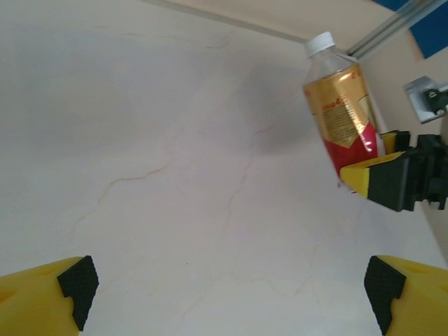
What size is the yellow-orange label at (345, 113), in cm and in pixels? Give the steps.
Physical span ≈ 7.6 cm
Opposite edges: (330, 76), (356, 139)
Span in the image = √((356 − 330)² + (139 − 76)²) = 68 px
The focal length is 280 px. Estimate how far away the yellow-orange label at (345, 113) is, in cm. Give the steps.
Distance from the camera = focal length × physical span ÷ span in the image = 280 × 7.6 ÷ 68 = 31.3 cm
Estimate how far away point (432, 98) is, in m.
0.27
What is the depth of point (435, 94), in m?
0.27
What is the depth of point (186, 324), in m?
0.30
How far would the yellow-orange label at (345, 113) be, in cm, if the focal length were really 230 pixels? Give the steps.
Distance from the camera = focal length × physical span ÷ span in the image = 230 × 7.6 ÷ 68 = 25.7 cm
